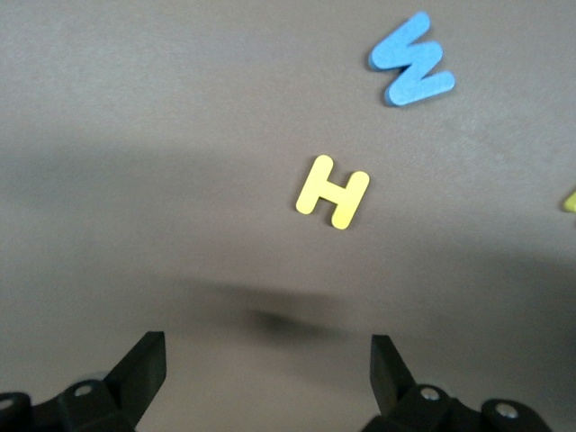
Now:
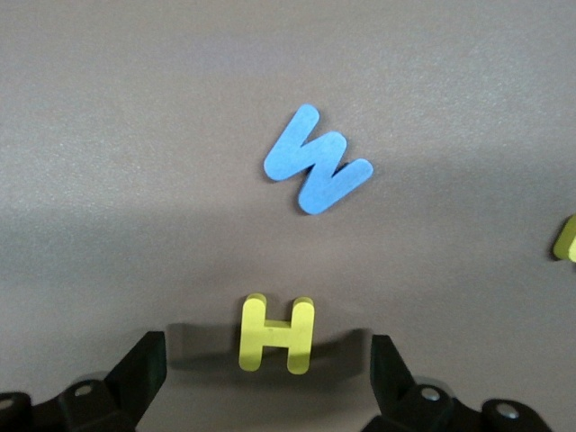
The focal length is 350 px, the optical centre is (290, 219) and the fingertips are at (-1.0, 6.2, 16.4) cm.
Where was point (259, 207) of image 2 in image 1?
[353, 88]
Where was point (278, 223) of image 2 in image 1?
[363, 106]
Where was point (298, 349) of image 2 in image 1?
[345, 207]
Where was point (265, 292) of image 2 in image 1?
[333, 159]
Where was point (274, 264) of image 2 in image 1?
[348, 138]
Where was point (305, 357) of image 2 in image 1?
[349, 215]
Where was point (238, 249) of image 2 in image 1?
[324, 118]
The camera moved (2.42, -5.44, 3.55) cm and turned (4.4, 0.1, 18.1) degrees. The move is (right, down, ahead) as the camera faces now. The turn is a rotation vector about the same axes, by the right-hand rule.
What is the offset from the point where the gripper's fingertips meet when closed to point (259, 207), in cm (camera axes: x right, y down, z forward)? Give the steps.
In image 1: (353, 88)
Lens distortion: small
Without the rotation = (353, 88) rotated by (-4.4, -0.1, -18.1) degrees = (312, 105)
Parallax in y = 105 - 207 = -102 px
Pixels from centre = 105 - 219 = -114 px
Depth = (focal length * move down - pixels from centre * move ahead) / parallax = (350 * (-5.44) - (-114) * 3.55) / (-102) = (-1904 - (-404.7)) / (-102) = -1499.3 / (-102) = 14.7 cm
Right of the camera = (x - centre x) * depth / focal length = (259 - 290) * 14.7 / 350 = -1.3 cm
Down from the camera = (y - centre y) * depth / focal length = (207 - 219) * 14.7 / 350 = -0.5 cm
From the fingertips = (right, down, depth) - fingertips = (-1.3, -0.5, 14.7) - (-1.0, 6.2, 16.4) = (-0.3, -6.7, -1.7) cm
Is that point where the fingertips would close? no
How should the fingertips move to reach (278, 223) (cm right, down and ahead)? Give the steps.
In image 1: (363, 106)
Lens distortion: small
Without the rotation = (363, 106) rotated by (-4.4, -0.1, -18.1) degrees = (327, 118)
Parallax in y = 118 - 223 = -105 px
Pixels from centre = 118 - 219 = -101 px
Depth = (focal length * move down - pixels from centre * move ahead) / parallax = (350 * (-5.44) - (-101) * 3.55) / (-105) = (-1904 - (-358.55)) / (-105) = -1545.45 / (-105) = 14.7 cm
Right of the camera = (x - centre x) * depth / focal length = (278 - 290) * 14.7 / 350 = -0.5 cm
Down from the camera = (y - centre y) * depth / focal length = (223 - 219) * 14.7 / 350 = 0.2 cm
From the fingertips = (right, down, depth) - fingertips = (-0.5, 0.2, 14.7) - (-1.0, 6.2, 16.4) = (0.5, -6.0, -1.7) cm
Is that point where the fingertips would close? no
